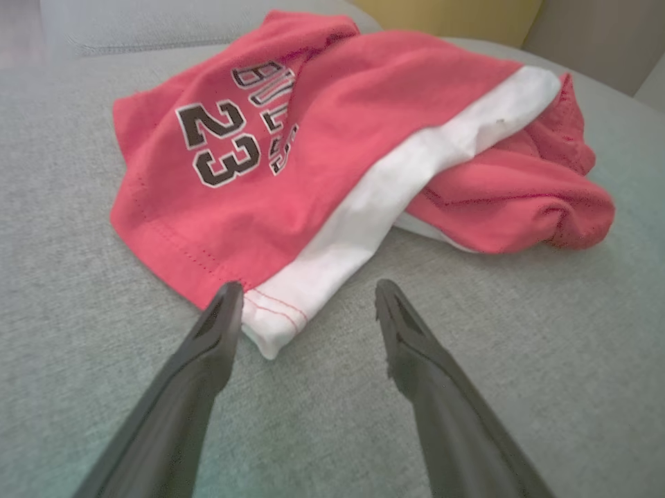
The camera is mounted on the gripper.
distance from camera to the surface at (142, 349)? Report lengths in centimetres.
10.3 centimetres from the camera.

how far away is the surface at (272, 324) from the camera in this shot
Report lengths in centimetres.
Approximately 10.9 centimetres.

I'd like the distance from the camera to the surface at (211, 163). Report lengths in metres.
0.144 metres.

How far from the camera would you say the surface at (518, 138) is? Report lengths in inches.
Close to 7.3 inches.

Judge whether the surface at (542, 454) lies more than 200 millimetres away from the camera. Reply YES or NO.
NO

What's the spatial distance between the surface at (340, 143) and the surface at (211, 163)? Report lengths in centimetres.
It comes to 5.6 centimetres.

